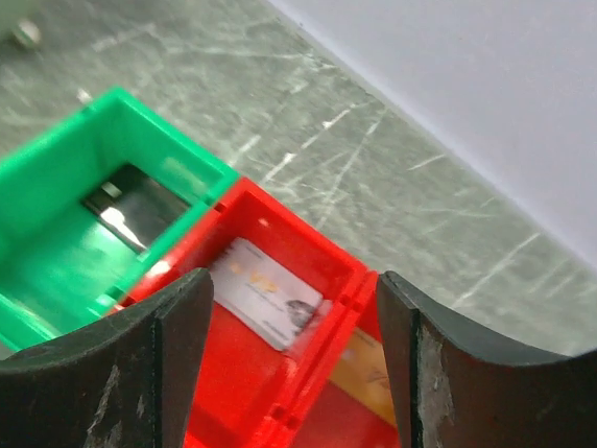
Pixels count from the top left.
Query: When the gripper slides sideways to push the dark credit card at [130, 203], which side of the gripper trails, left or right, from the camera's view?
1. right
2. left
Result: 1
Query: If you trim the photo inward from its right edge, which gets cut off first, the dark credit card at [130, 203] or the white credit card at [263, 293]?
1. the white credit card
2. the dark credit card
Result: 1
